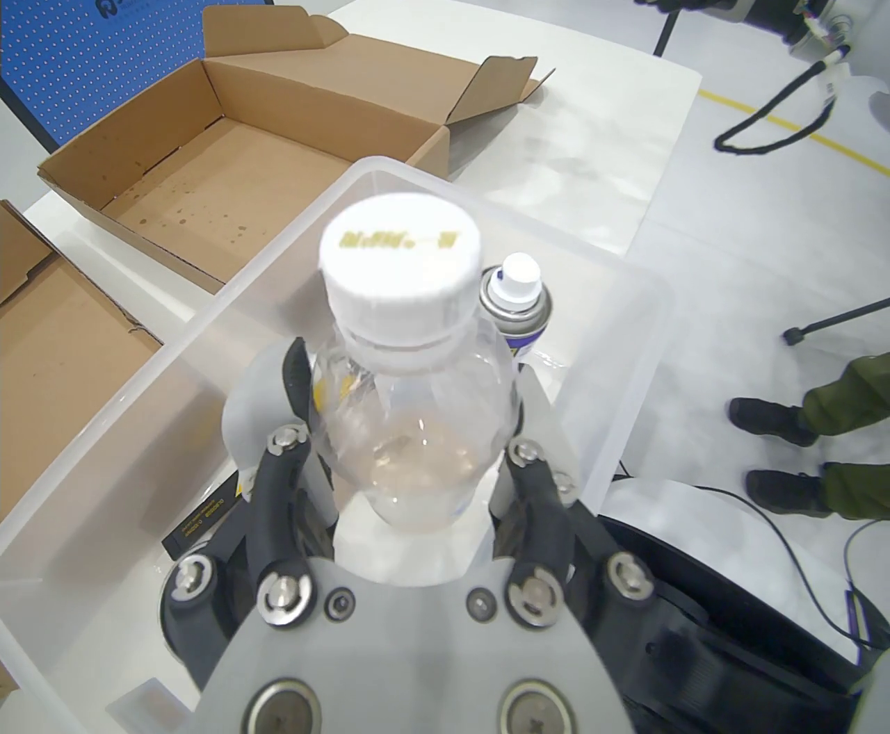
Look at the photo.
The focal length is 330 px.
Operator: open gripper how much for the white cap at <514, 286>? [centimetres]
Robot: 2.4
